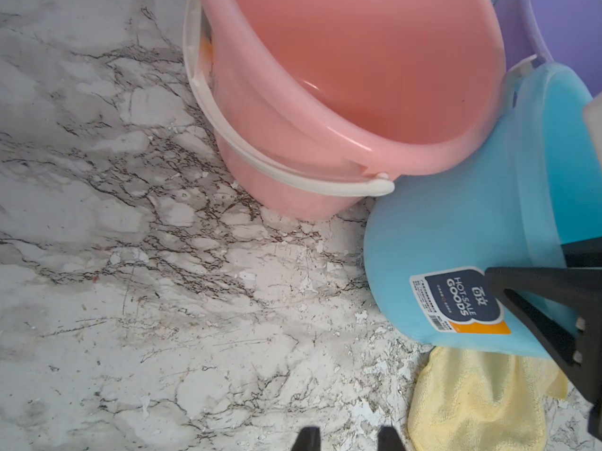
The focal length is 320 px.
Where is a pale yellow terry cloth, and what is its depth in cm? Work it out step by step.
Location: (477, 416)
Endpoints: (415, 391), (544, 446)
Apparent size = √((544 - 415)² + (446 - 391)²) = 140 px
Real size ≈ 14.5 cm
Depth = focal length × real size / apparent size = 320 × 14.5 / 140 = 33.1 cm
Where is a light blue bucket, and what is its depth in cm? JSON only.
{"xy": [527, 197], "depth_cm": 16.6}
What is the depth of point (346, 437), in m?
0.31
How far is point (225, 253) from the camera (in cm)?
29.8
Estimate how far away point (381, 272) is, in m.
0.28
